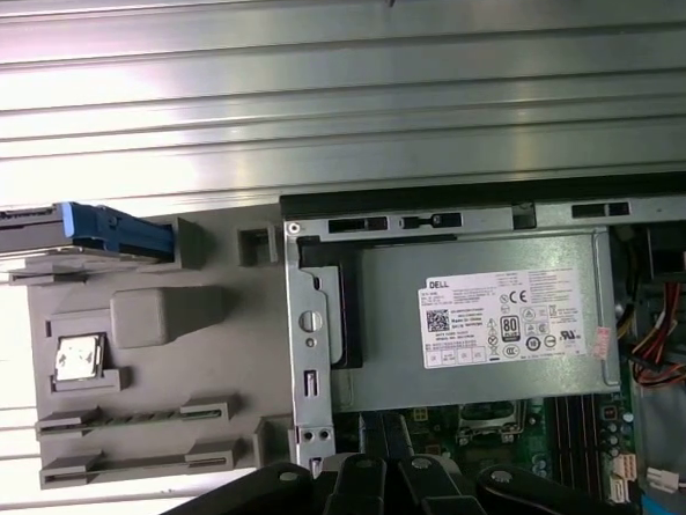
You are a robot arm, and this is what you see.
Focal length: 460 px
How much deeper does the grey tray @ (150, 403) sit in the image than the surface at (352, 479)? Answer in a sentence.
My estimate is 0.260 metres.
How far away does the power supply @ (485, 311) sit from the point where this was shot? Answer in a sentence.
I'd estimate 0.215 metres.
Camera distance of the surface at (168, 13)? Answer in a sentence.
The depth is 0.385 metres.
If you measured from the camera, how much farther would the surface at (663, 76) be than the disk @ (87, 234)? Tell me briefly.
Close to 0.166 metres.
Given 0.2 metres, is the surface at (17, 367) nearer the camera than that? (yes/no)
No.
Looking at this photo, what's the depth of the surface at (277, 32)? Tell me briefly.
About 0.385 metres.
